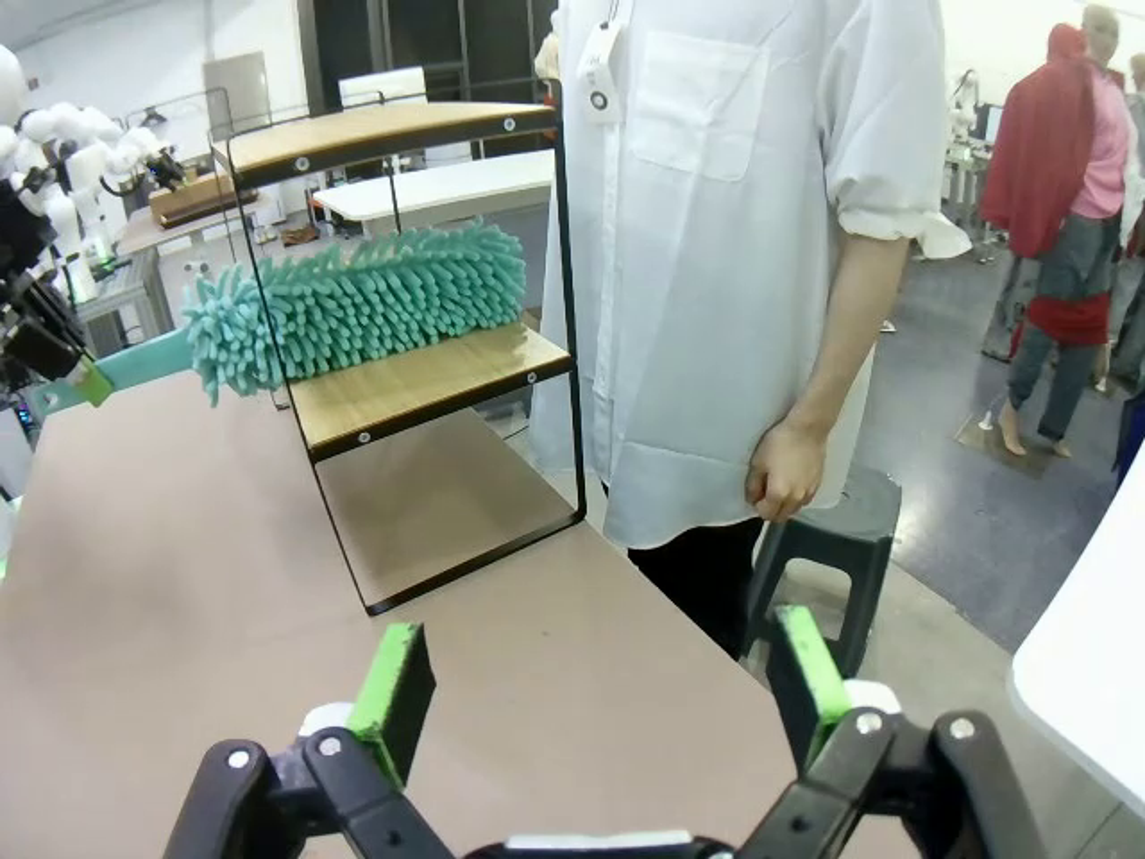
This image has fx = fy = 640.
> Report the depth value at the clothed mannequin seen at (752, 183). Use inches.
approx. 21.3 in
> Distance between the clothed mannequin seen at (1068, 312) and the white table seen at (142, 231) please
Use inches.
approx. 132.3 in
